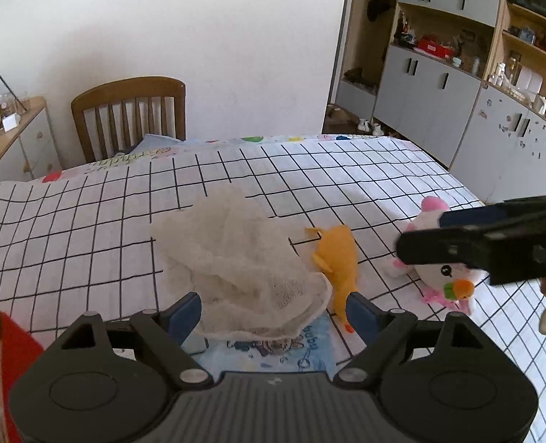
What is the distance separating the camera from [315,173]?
0.420 metres

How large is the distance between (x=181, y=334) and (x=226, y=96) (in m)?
1.122

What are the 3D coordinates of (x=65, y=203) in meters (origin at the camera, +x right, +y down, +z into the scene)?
(-0.304, -0.030, 0.313)

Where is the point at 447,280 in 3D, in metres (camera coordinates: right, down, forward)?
(0.180, 0.059, 0.233)

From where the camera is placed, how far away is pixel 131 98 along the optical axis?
0.796 meters

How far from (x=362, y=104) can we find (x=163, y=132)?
227.6cm

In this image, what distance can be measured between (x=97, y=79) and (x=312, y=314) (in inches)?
42.38

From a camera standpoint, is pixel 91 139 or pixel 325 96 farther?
pixel 325 96

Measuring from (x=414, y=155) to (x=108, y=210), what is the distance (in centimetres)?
59.0

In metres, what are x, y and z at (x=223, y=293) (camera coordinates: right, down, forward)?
(-0.042, 0.061, 0.222)

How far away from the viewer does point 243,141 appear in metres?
0.475

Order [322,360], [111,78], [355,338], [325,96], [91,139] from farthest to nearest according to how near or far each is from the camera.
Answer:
[325,96] > [91,139] > [111,78] > [355,338] > [322,360]

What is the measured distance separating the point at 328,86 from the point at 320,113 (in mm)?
152

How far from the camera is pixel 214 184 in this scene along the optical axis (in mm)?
373

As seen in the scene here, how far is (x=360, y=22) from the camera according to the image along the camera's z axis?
89.73 inches

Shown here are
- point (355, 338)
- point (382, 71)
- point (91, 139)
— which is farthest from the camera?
point (382, 71)

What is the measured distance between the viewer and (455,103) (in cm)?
157.9

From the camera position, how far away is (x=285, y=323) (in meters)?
0.203

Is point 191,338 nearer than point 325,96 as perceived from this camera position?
Yes

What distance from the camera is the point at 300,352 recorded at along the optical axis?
0.648 ft

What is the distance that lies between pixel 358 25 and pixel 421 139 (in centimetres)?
152.8

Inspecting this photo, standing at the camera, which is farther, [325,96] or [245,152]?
[325,96]

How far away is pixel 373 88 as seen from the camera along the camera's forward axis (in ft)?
7.802
